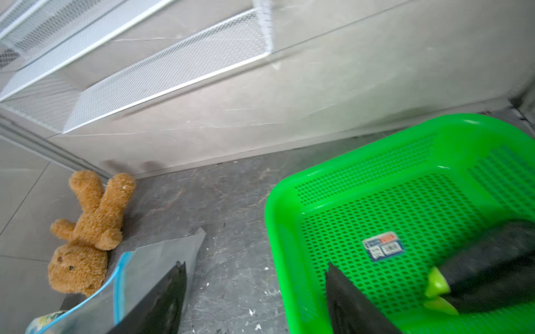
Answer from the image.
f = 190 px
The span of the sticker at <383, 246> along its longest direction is 56 mm.
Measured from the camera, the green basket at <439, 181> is 338 mm away.
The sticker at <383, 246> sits 321 mm from the camera.
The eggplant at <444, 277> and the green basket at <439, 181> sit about 156 mm from each other.
